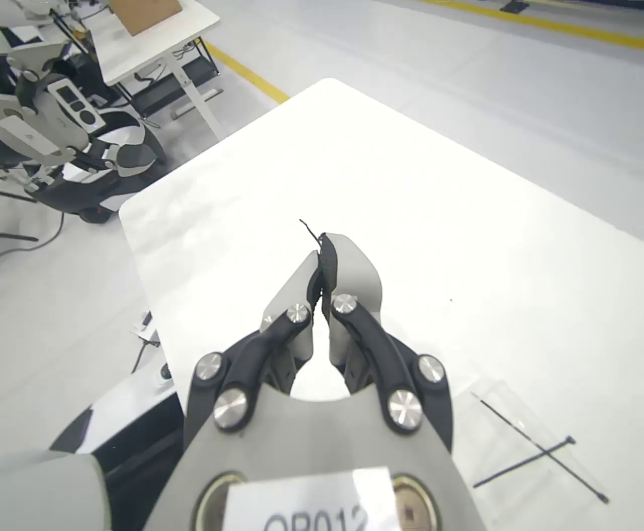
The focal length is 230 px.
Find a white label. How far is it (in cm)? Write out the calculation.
Position in the image: (312, 498)
Edge pixels: (225, 499), (394, 499)
Size in the image = 394 − 225 = 169 px
Physical size ≈ 3.3 cm
Depth = focal length × physical size / size in the image = 230 × 3.3 / 169 = 4.5 cm
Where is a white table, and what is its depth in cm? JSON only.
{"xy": [453, 227], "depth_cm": 32.8}
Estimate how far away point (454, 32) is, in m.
1.46
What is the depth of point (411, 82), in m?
1.38
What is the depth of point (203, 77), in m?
1.69
